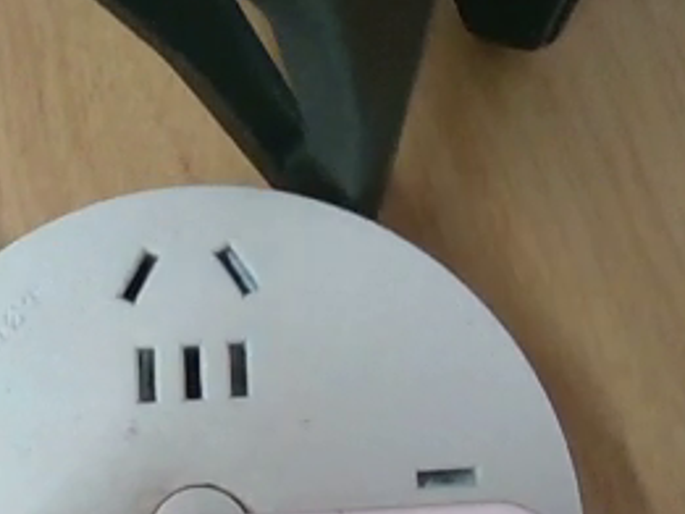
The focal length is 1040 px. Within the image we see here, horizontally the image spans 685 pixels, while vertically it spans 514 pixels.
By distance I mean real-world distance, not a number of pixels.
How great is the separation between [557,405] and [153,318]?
68 mm

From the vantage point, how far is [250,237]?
0.480 feet

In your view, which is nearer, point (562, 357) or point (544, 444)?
point (544, 444)

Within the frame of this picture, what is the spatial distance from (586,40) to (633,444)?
0.07 metres

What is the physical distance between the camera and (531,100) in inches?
7.29

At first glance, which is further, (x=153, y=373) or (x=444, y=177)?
(x=444, y=177)

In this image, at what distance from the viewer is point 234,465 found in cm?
13.5

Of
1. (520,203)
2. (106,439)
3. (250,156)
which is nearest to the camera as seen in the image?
(106,439)

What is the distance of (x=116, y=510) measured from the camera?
0.13 meters

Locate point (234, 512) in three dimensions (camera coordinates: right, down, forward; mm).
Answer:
(-14, 34, 133)

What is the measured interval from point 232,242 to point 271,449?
0.03 m

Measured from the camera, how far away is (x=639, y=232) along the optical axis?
0.18 metres

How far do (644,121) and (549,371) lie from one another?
0.151 feet

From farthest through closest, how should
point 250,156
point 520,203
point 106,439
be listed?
point 520,203
point 250,156
point 106,439

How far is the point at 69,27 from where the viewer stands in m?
0.19

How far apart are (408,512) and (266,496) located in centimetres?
5.6

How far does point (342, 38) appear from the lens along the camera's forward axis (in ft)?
0.32

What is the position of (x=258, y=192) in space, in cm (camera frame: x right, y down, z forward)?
(-1.2, -0.9, 14.9)

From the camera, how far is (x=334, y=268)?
0.477 ft

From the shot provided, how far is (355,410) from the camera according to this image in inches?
5.47

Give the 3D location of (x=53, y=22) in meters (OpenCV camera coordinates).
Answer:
(-0.053, -0.043, 0.187)

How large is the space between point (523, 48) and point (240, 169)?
5.1 centimetres
